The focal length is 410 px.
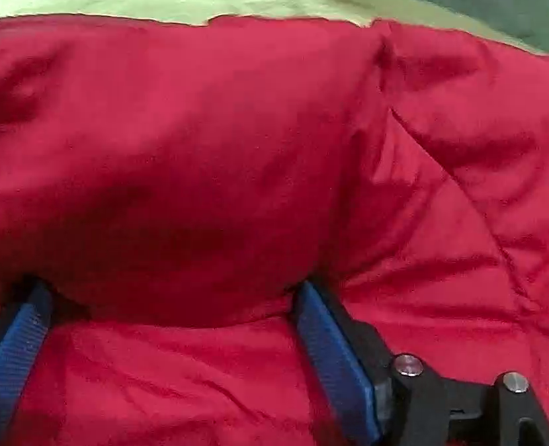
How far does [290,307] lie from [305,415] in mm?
33

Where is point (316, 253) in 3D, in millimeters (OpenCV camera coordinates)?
(12, 9, 115)

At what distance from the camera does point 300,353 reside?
0.384 ft

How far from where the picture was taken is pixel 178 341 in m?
0.112

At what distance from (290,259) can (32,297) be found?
0.228 ft

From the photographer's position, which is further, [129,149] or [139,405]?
[139,405]

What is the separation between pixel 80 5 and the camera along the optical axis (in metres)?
0.183

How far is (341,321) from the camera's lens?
0.100 m

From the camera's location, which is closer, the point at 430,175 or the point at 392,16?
the point at 430,175

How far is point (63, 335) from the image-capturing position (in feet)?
0.345

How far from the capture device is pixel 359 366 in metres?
0.087

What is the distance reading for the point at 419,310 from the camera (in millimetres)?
124

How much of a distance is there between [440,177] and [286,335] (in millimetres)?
69

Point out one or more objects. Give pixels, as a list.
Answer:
- red quilted jacket (223, 165)

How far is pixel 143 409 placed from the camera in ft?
0.321

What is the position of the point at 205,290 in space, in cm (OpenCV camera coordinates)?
(-1.8, 1.8, 10.8)

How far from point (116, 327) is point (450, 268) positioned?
10.5 centimetres
